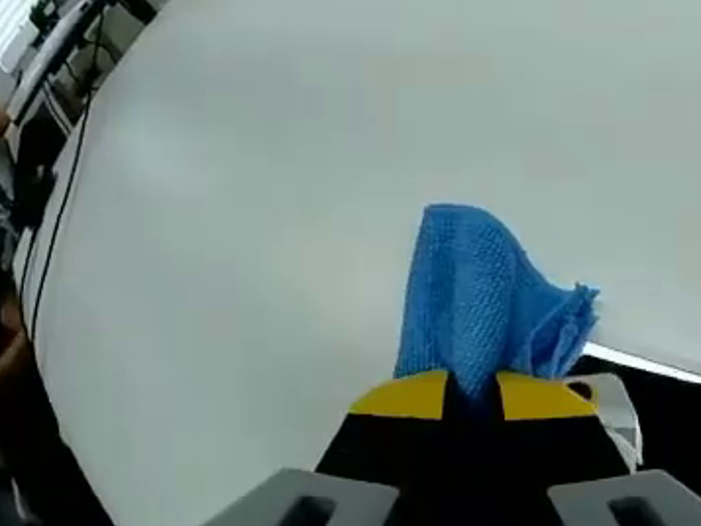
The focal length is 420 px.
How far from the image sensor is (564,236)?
0.458ft

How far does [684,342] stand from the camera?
0.343 ft

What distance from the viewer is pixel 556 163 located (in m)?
0.15

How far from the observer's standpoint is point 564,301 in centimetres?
10.7

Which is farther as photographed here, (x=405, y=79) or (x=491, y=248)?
(x=405, y=79)

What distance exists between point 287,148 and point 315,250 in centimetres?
7.2

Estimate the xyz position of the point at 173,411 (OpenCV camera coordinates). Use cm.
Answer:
(-10.0, 8.4, 20.4)

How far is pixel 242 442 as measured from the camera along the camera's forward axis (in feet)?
0.58

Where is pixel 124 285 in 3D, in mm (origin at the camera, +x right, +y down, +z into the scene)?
(-163, 23, 265)

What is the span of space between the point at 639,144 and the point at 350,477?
0.526 ft

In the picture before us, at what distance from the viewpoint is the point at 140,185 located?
303 mm

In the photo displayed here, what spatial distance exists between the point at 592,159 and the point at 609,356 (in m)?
0.08

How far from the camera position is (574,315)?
10.7cm

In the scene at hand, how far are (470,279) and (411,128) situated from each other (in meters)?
0.11

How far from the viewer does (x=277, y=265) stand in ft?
0.66

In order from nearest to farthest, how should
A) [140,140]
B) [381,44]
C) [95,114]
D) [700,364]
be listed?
[700,364], [381,44], [140,140], [95,114]

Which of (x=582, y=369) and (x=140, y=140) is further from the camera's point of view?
(x=140, y=140)

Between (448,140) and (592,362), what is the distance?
0.380 ft

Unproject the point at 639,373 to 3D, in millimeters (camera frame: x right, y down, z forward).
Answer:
(89, 41, 107)

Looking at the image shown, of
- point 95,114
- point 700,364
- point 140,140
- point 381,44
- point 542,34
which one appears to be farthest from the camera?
point 95,114

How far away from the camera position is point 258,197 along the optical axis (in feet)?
0.74
